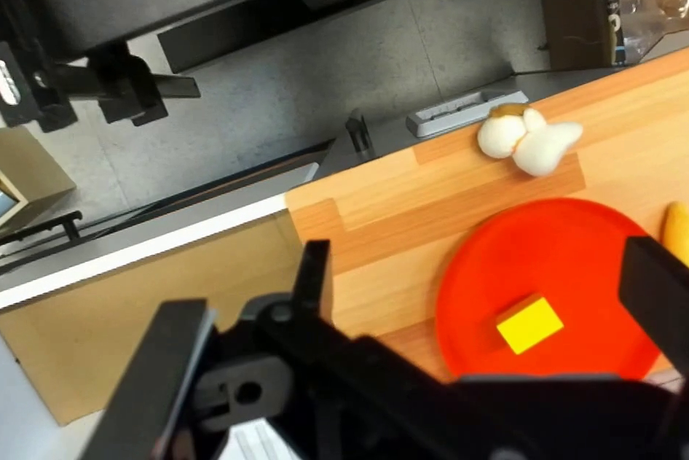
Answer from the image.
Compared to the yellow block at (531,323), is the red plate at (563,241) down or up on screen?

up

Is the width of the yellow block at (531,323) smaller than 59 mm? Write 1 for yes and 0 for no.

1

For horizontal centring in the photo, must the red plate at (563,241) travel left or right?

left

